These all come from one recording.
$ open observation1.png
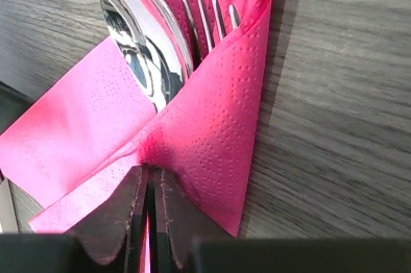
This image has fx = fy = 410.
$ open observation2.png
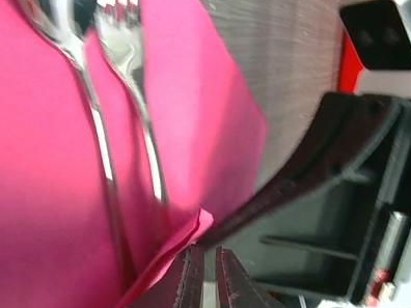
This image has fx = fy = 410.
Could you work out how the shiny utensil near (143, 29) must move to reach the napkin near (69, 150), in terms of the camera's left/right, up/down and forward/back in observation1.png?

Left by 1.5 in, down by 1.5 in, forward by 3.3 in.

